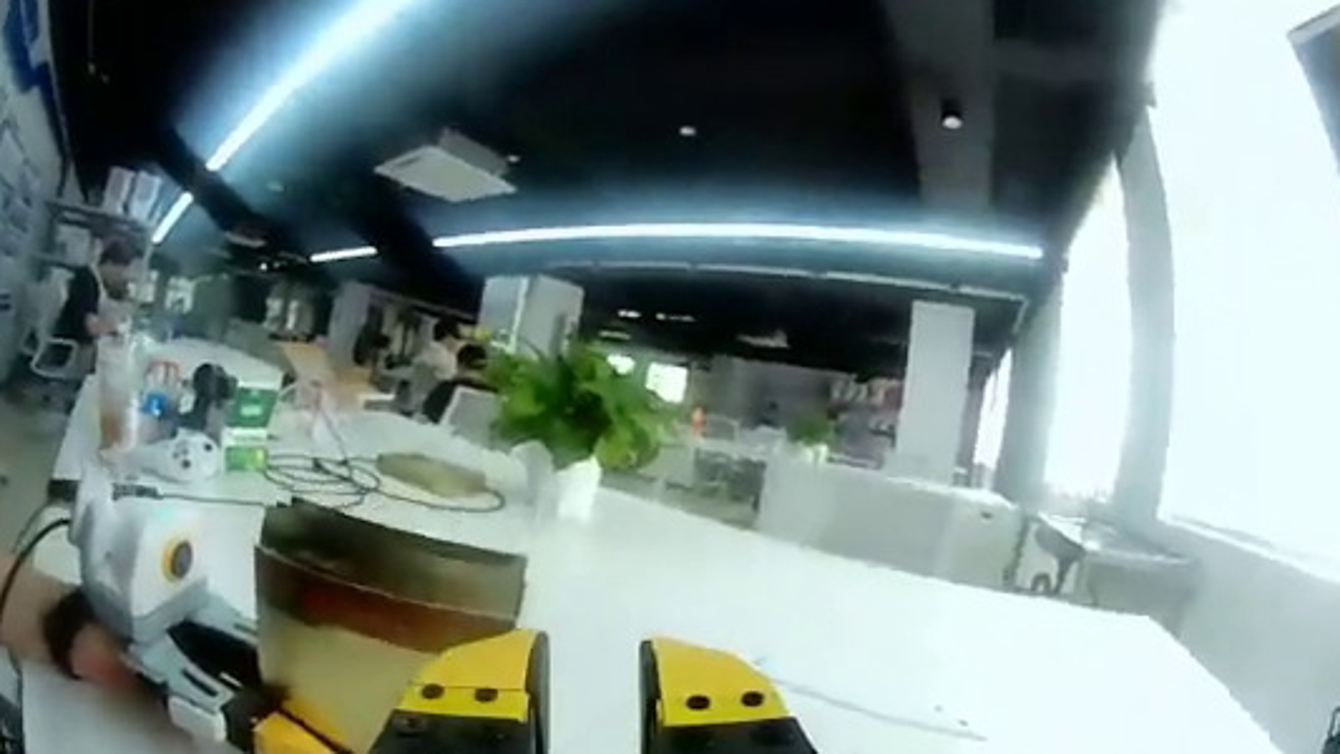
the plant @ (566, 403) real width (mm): 191
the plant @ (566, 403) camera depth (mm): 902
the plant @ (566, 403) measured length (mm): 335
